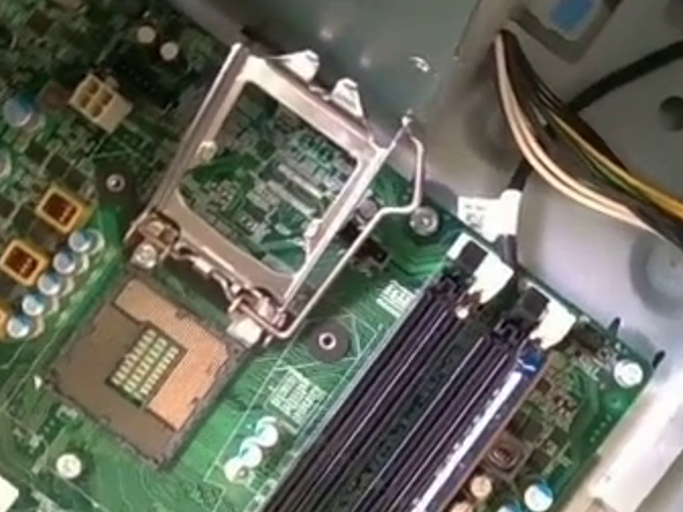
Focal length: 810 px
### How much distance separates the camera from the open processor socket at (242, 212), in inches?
9.0

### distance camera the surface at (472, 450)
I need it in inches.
7.6

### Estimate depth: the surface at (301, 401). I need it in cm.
22.6

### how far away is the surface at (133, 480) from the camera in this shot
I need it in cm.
22.5

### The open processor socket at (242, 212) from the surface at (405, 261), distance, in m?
0.048

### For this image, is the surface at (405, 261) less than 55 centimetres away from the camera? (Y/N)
Y

